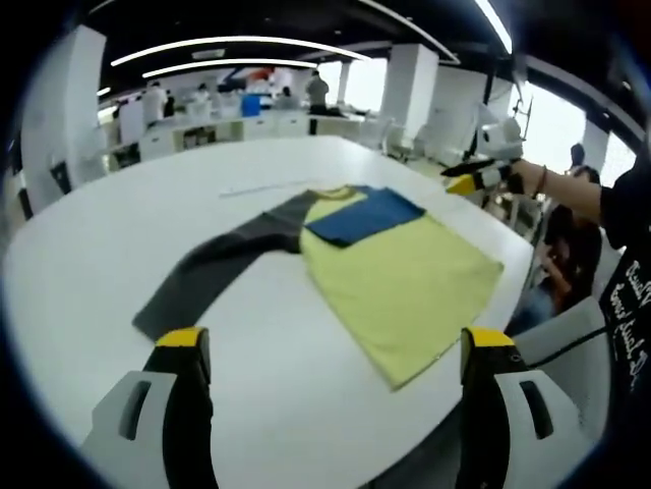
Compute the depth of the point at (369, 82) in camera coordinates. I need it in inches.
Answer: 180.0
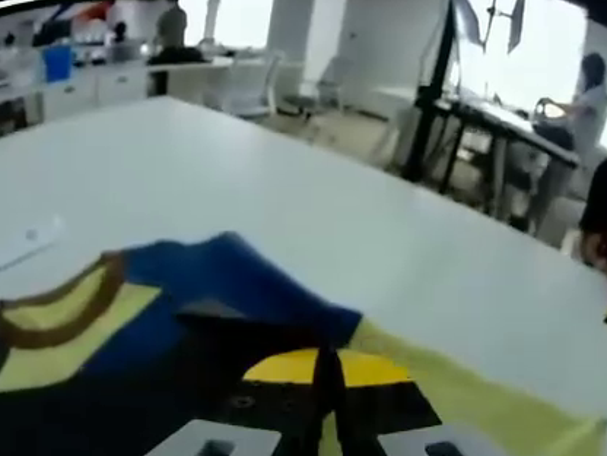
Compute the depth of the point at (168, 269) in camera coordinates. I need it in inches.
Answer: 9.2
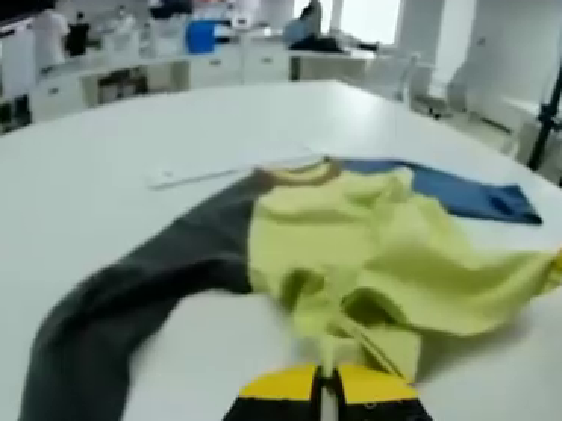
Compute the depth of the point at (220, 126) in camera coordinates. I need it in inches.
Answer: 24.7
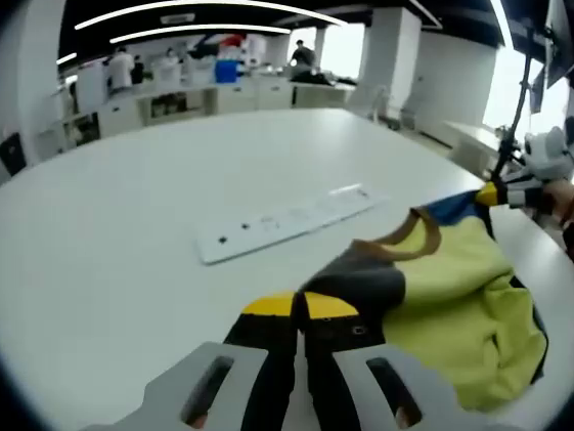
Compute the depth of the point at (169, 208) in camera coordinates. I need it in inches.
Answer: 10.9
